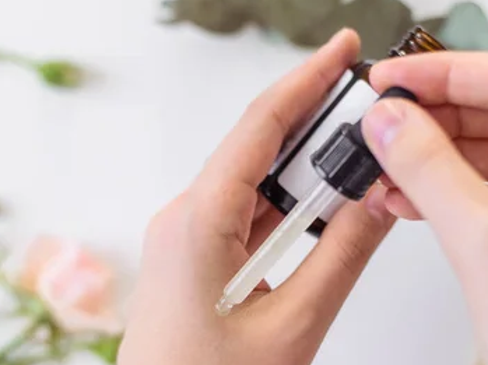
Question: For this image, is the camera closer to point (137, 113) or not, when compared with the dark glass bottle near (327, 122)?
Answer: Nope.

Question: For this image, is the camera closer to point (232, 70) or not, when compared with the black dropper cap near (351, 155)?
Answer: Nope.

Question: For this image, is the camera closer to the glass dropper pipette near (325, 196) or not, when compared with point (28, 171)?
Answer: Yep.

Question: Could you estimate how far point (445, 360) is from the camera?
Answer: Maybe 56.1 centimetres.

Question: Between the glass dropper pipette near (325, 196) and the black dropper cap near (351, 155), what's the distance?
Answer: It comes to 2.1 centimetres.

